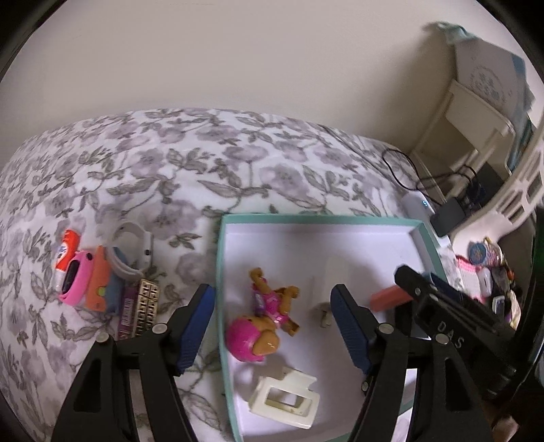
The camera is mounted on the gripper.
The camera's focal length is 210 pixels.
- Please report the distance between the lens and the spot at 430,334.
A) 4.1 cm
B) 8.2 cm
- B
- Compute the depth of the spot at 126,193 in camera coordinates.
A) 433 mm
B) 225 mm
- B
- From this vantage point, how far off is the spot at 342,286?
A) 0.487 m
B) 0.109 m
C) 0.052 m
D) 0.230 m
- B
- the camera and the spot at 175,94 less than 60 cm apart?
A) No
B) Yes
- B
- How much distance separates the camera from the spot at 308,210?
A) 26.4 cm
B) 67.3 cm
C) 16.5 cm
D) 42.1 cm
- A
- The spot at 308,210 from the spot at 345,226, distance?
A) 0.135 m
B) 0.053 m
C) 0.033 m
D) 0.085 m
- B
